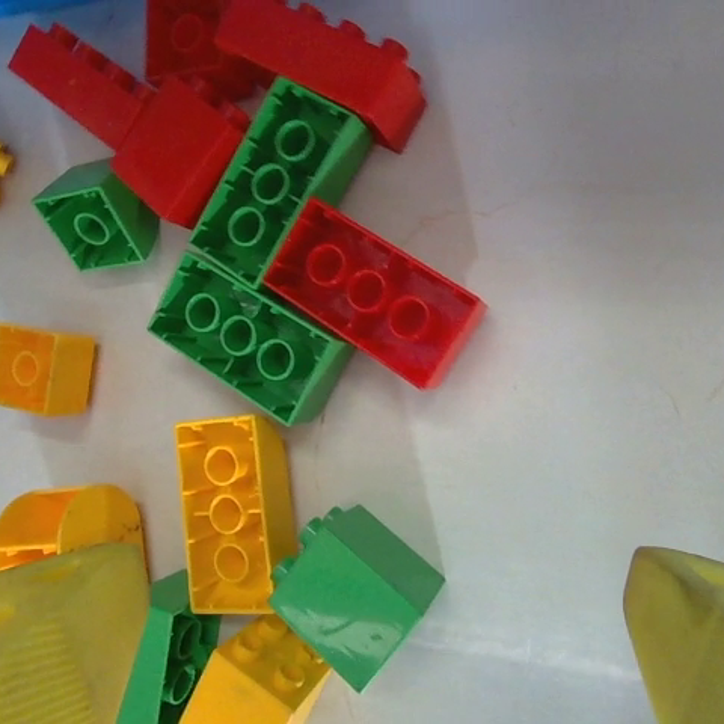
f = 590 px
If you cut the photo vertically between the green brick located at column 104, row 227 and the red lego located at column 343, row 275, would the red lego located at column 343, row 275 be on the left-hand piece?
No

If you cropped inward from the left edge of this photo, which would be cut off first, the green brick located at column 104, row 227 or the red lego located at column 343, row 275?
The green brick

